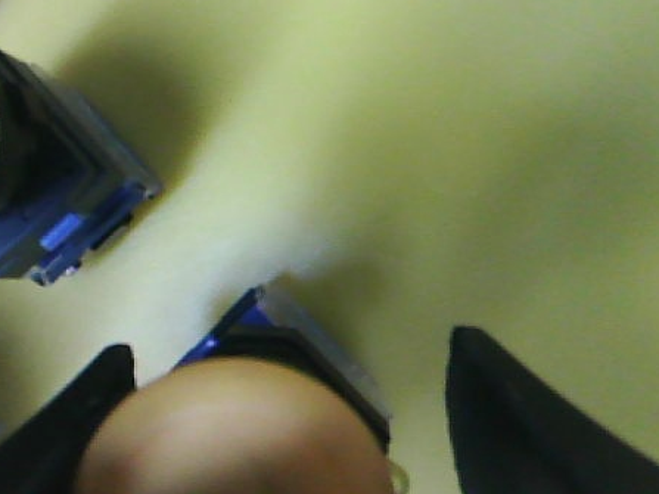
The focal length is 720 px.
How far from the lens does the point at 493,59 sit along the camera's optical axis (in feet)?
0.523

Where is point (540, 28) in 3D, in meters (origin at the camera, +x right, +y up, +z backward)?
(0.046, 0.048, -0.159)

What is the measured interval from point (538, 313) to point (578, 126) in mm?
41

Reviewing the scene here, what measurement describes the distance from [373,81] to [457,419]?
0.263 feet

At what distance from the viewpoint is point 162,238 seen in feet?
0.536

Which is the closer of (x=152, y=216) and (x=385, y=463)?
(x=385, y=463)

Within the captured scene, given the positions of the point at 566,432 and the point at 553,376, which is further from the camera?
the point at 553,376

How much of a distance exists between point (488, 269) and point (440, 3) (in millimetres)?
59

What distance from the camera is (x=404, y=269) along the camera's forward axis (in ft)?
0.523

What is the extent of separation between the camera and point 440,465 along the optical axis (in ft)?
0.518

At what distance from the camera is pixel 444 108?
16.0cm

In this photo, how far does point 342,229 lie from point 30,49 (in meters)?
0.086

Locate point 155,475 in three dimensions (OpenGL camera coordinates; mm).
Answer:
(-18, -24, -78)

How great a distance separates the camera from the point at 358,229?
160 mm

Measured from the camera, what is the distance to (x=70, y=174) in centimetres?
12.6

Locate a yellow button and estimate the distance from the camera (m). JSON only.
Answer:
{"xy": [239, 463], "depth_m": 0.078}

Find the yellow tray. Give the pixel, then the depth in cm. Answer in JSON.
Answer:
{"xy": [527, 80], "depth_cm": 15.9}

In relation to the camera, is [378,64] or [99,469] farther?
[378,64]

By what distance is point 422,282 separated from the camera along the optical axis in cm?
15.9
